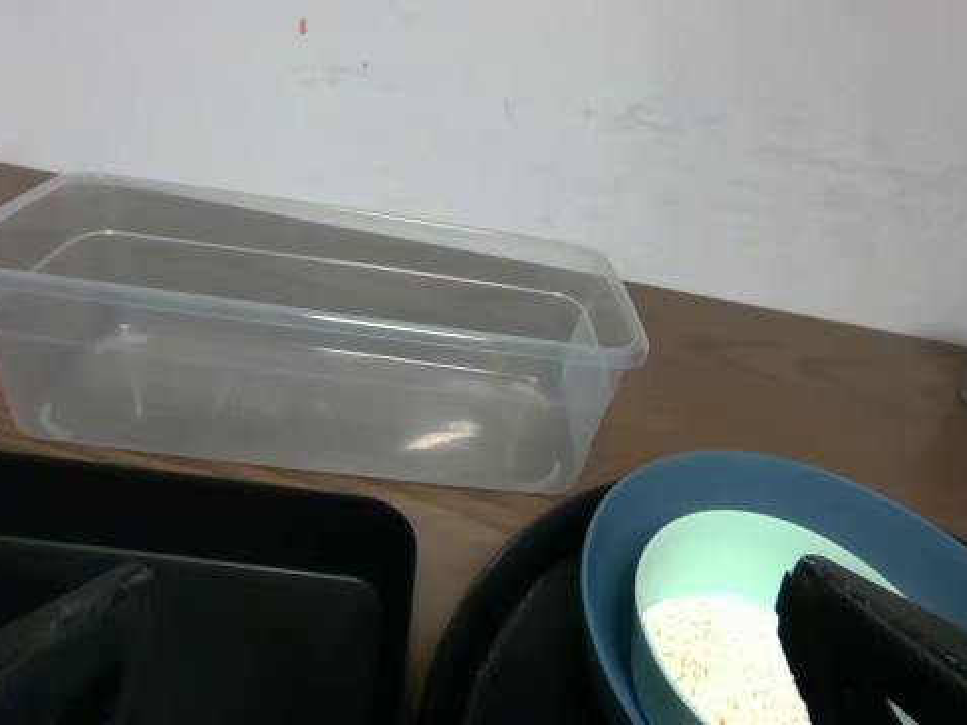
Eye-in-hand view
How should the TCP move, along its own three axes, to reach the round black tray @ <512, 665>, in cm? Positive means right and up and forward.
+1.6, -15.3, +11.2
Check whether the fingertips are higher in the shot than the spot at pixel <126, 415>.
no
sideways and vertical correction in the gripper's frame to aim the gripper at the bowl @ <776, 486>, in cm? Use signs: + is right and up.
+15.0, -12.4
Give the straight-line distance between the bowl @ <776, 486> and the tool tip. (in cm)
27.4
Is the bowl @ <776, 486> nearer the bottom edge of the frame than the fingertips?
no
